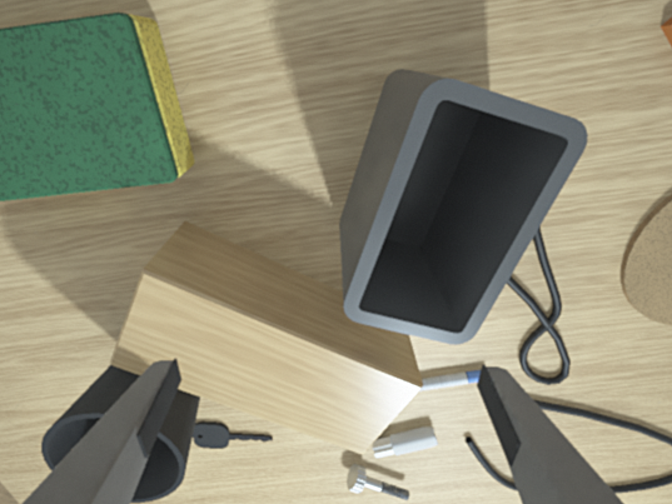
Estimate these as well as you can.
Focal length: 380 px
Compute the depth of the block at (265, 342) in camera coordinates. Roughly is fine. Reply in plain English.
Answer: The block at (265, 342) sits about 0.18 m away.
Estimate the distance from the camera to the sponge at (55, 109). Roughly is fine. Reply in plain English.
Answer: The camera is 0.16 m from the sponge at (55, 109).
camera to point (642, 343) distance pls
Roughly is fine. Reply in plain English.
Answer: Around 0.26 m.
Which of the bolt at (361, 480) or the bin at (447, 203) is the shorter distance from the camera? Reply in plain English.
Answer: The bin is the nearer one.
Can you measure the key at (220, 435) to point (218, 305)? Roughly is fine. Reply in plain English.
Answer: 0.17 m or so.
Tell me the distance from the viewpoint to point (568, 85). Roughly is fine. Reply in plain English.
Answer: The depth is 0.19 m.
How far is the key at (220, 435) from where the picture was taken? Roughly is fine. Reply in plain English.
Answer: Looks like 0.29 m.
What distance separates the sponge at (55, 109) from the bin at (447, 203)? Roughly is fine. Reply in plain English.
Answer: 0.18 m or so.
